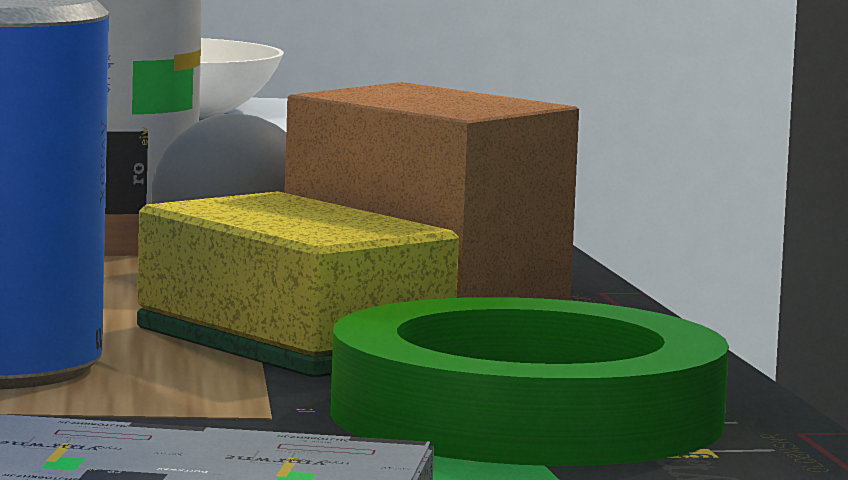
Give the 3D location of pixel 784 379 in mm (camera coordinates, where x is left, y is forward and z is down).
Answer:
(-156, 1385, 60)

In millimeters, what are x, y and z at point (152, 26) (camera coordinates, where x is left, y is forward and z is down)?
(96, 1126, -75)

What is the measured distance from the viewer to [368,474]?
0.77 meters

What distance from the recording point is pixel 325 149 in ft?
3.38

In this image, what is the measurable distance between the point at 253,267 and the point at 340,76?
3.46 meters

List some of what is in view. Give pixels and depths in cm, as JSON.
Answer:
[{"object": "sponge", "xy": [280, 273], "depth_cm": 95.6}]

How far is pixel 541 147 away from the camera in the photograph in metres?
1.02

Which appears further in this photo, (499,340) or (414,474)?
(499,340)

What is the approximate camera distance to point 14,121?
903 mm

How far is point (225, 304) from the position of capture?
977 millimetres

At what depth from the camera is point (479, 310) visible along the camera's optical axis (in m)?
0.94

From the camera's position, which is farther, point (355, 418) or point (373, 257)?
point (373, 257)

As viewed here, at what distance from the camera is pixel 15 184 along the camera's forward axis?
2.972ft

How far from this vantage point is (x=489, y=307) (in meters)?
0.94

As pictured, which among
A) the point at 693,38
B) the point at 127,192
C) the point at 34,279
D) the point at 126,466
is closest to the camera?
the point at 126,466

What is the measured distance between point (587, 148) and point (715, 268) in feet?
0.81

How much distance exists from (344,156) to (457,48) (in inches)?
128.49

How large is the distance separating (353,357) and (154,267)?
14.0 cm
